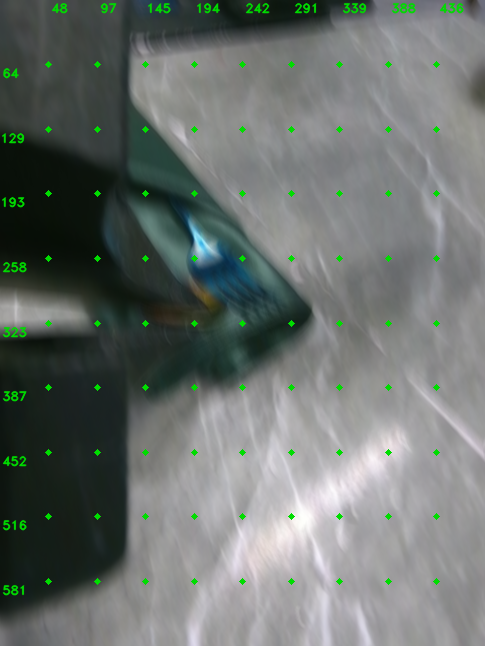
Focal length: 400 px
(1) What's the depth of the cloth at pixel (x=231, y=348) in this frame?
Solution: 6.6 inches
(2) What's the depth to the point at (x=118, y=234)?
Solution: 2.9 inches
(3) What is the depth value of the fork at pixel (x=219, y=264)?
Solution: 7.5 inches
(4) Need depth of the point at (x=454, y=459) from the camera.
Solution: 6.8 inches
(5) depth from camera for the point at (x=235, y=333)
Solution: 6.3 inches
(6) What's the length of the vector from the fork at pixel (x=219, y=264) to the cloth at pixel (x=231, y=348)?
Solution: 1.8 inches
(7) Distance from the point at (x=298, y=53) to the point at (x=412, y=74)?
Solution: 4.6 inches
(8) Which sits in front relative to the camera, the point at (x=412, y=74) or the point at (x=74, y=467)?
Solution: The point at (x=74, y=467)
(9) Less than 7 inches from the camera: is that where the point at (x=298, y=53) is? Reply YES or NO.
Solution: NO
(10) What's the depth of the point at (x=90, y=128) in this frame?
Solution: 1.4 inches
